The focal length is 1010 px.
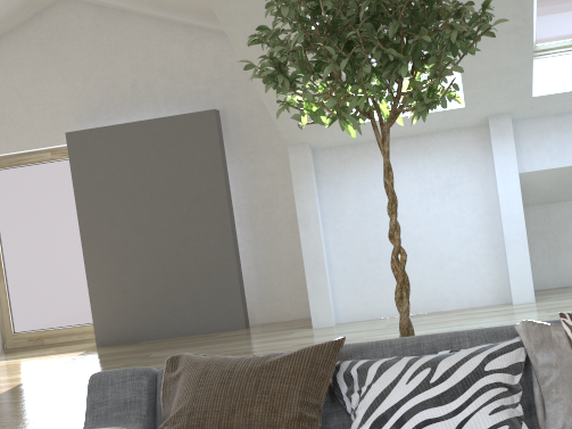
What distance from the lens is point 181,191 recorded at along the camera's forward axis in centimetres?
1032

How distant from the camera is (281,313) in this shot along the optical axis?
1048 centimetres

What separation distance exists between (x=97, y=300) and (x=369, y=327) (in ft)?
10.3

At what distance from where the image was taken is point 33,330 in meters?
11.2

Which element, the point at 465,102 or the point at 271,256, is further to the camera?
the point at 271,256

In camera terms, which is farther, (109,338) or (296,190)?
(109,338)

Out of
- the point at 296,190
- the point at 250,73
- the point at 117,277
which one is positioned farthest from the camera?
the point at 117,277

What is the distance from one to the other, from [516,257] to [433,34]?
6.20 m

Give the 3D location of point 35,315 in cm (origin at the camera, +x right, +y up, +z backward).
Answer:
(-276, -112, -1121)

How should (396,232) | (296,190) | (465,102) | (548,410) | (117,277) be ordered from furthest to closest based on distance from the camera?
1. (117,277)
2. (296,190)
3. (465,102)
4. (396,232)
5. (548,410)

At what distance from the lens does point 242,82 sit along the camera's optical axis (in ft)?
34.4

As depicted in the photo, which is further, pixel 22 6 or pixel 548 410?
pixel 22 6

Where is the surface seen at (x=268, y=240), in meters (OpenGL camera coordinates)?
(-0.18, -0.27, -10.49)

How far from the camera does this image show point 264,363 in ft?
9.04

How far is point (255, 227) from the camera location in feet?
34.5

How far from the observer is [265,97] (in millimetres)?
8489

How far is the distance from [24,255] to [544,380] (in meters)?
9.31

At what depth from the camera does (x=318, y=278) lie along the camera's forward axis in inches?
369

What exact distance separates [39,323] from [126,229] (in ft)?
5.56

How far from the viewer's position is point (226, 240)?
1025cm

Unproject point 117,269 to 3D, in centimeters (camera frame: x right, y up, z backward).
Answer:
(-174, -57, -1047)

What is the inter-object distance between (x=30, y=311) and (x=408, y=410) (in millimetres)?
9249

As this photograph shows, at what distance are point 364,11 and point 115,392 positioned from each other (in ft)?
4.64
